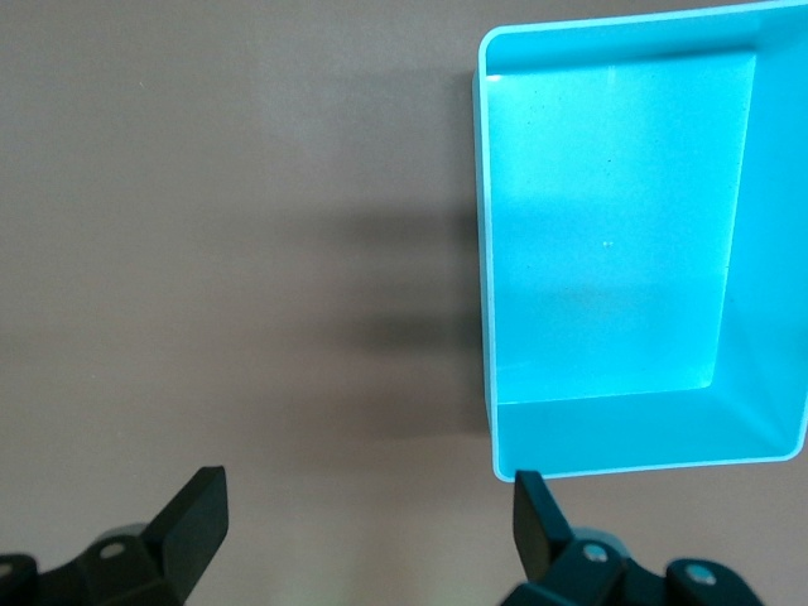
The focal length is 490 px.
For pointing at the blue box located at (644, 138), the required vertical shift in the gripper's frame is up.
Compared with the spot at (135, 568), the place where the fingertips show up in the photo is higher.
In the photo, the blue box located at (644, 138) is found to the right of the gripper.
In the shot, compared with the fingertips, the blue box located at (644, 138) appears higher.
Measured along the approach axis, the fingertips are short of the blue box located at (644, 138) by 24.9 cm.
